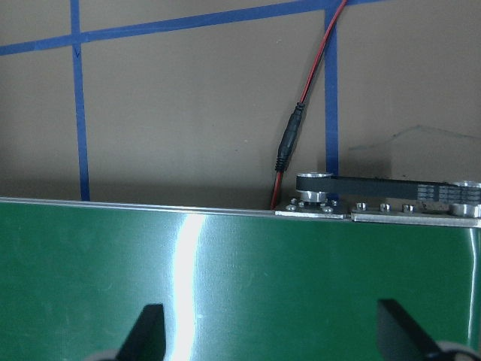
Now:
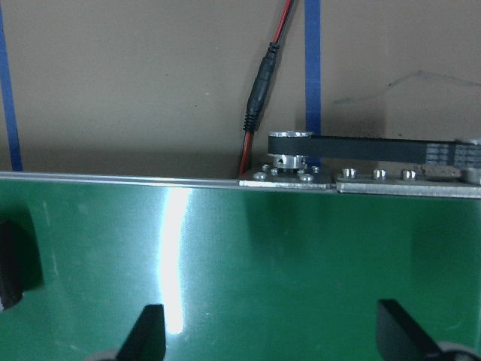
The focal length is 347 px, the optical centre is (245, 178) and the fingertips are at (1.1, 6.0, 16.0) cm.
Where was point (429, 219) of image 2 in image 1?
[424, 243]
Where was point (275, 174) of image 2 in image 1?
[302, 206]
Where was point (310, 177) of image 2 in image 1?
[330, 209]
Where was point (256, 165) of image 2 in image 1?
[286, 198]
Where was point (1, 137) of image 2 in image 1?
[74, 173]
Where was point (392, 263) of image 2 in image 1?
[395, 278]
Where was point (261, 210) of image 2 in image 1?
[285, 234]
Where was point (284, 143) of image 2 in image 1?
[309, 182]
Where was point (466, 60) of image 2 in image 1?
[455, 118]
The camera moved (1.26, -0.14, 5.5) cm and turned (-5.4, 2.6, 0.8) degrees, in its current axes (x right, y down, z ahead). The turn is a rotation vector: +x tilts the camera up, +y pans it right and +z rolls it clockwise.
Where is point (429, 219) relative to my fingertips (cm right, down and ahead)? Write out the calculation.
Match in image 1: (424, 243)
Lens distortion: small
With the camera's turn undone = (424, 243) rotated by (5.4, -2.6, -0.8) degrees = (403, 206)
Shift in x = 403 - 429 = -26 px
Pixels from centre = 403 - 245 = 158 px
Depth = (focal length · move right - pixels from centre · move ahead) / shift = (347 · 1.26 - 158 · 5.5) / (-26) = (437.22 - 869) / (-26) = -431.78 / (-26) = 16.6 cm
Right of the camera = (x - centre x) · depth / focal length = (429 - 245) · 16.6 / 347 = 8.8 cm
Down from the camera = (y - centre y) · depth / focal length = (219 - 178) · 16.6 / 347 = 2.0 cm
From the fingertips = (right, down, depth) - fingertips = (8.8, 2.0, 16.6) - (1.1, 6.0, 16.0) = (7.7, -4.0, 0.6) cm
If I closed now, would that point be between the fingertips? no
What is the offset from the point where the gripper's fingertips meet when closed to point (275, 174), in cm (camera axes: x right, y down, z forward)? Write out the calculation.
Match in image 1: (302, 206)
Lens distortion: small
With the camera's turn undone = (302, 206) rotated by (5.4, -2.6, -0.8) degrees = (286, 172)
Shift in x = 286 - 275 = 11 px
Pixels from centre = 286 - 245 = 41 px
Depth = (focal length · move right - pixels from centre · move ahead) / shift = (347 · 1.26 - 41 · 5.5) / 11 = (437.22 - 225.5) / 11 = 211.72 / 11 = 19.2 cm
Right of the camera = (x - centre x) · depth / focal length = (275 - 245) · 19.2 / 347 = 1.7 cm
Down from the camera = (y - centre y) · depth / focal length = (174 - 178) · 19.2 / 347 = -0.2 cm
From the fingertips = (right, down, depth) - fingertips = (1.7, -0.2, 19.2) - (1.1, 6.0, 16.0) = (0.6, -6.2, 3.2) cm
If I closed now, would that point be between the fingertips? no
